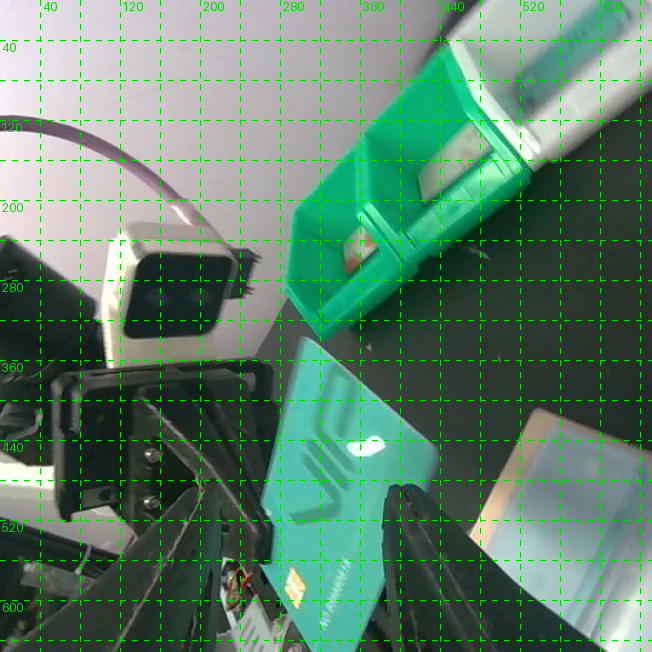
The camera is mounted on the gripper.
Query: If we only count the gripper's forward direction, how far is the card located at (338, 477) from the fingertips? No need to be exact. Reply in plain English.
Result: 4 cm or so.
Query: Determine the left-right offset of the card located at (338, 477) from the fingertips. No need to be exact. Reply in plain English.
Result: Something like 1 cm to the right.
